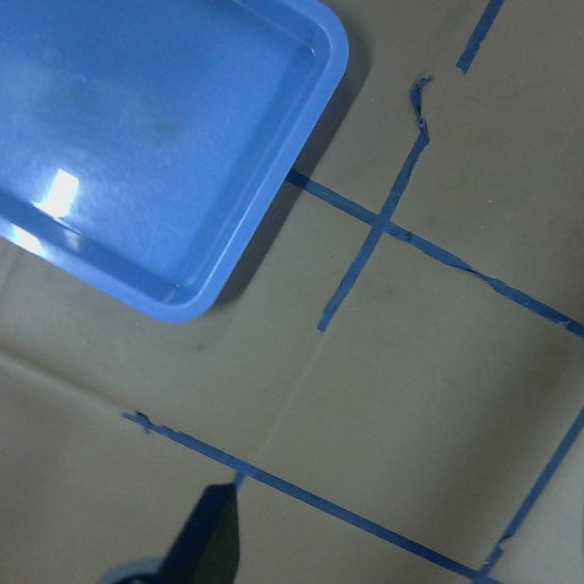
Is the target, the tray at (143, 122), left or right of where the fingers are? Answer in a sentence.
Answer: Compared with the jaws, the tray at (143, 122) is off to the left.
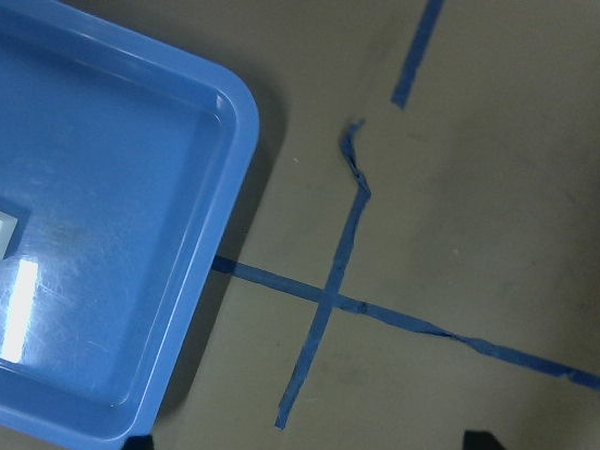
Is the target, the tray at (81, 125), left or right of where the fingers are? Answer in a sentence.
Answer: Compared with the jaws, the tray at (81, 125) is off to the left.
